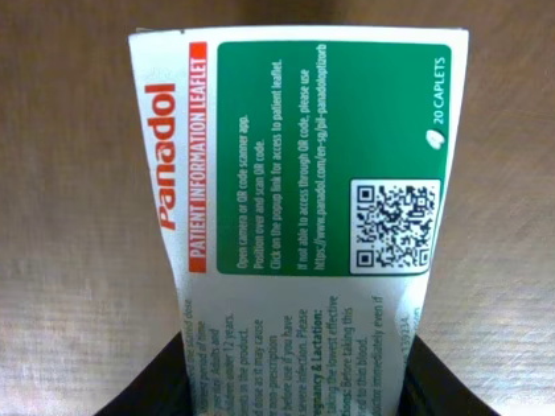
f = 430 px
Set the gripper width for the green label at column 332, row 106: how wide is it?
Approximately 3.3 cm
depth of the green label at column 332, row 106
Approximately 6.0 cm
